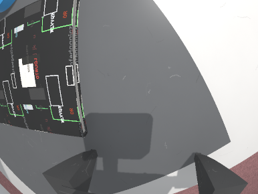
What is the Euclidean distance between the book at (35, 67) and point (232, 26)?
6.7 inches
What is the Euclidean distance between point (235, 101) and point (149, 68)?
3.3 inches
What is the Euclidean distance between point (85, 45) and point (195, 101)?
3.9 inches
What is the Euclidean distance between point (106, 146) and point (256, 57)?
6.6 inches
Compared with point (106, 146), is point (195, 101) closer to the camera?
yes
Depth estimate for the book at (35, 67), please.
4.2 inches
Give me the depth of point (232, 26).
3.2 inches
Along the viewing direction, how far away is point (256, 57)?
3.3 inches
